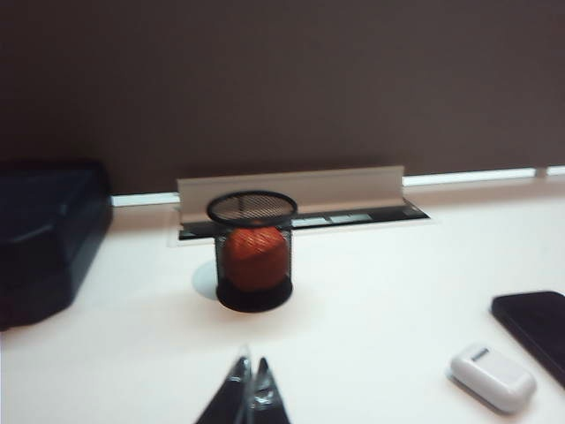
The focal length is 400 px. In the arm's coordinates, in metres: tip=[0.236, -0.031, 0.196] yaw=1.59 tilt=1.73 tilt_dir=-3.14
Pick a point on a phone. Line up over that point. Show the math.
Phone: at (532, 317)
Where the gripper would land: below the picture
Offset right in the picture: about 0.230 m
Offset up in the picture: about 0.244 m
Picture right, in the arm's axes = (cos(yaw), sin(yaw)) = (cos(1.59), sin(1.59)) = (-0.019, 1.000)
Picture up, in the arm's axes = (-sin(yaw), cos(yaw)) = (-1.000, -0.019)
Move = offset right * picture right + offset up * picture up = 0.230 * (-0.019, 1.000) + 0.244 * (-1.000, -0.019) = (-0.248, 0.225) m
Target = tip + move = (0.236, -0.031) + (-0.248, 0.225) = (-0.012, 0.194) m
Distance to move = sqrt((-0.248)^2 + 0.225^2) = 0.335 m
Lined up already (within 0.02 m)? 0.335 >= 0.02, so no
